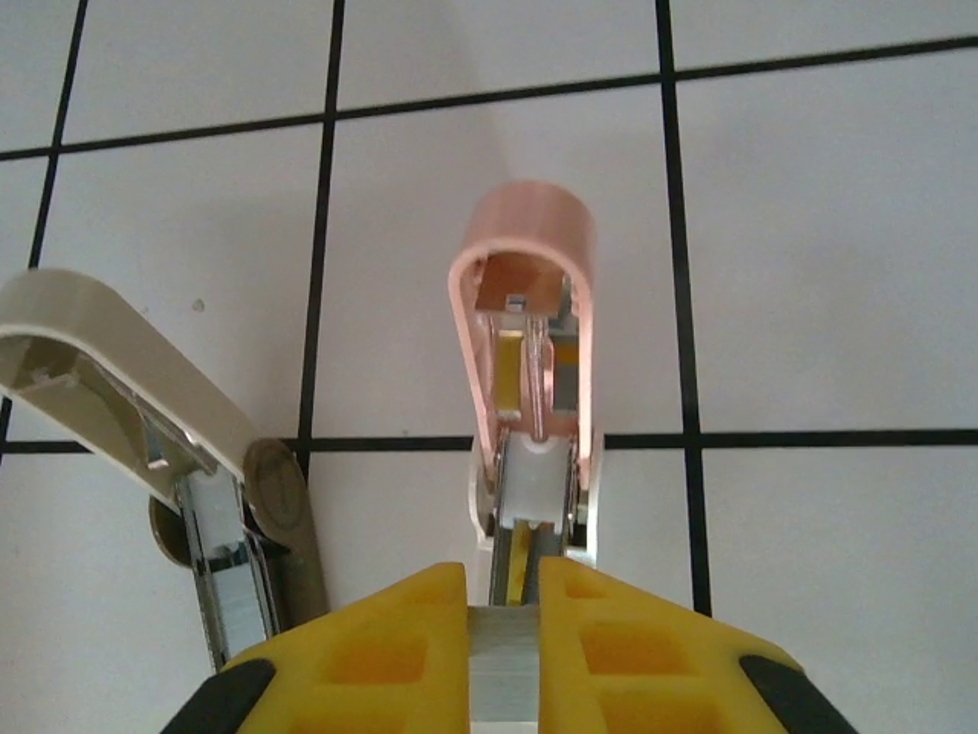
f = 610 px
What distance along the pointing axis separates the jaws from the pink-topped stapler at (529, 291)?
A. 30mm B. 18mm
B
Is the pink-topped stapler at (529, 291) left or right of the gripper, and by how much?
Right by 4mm.
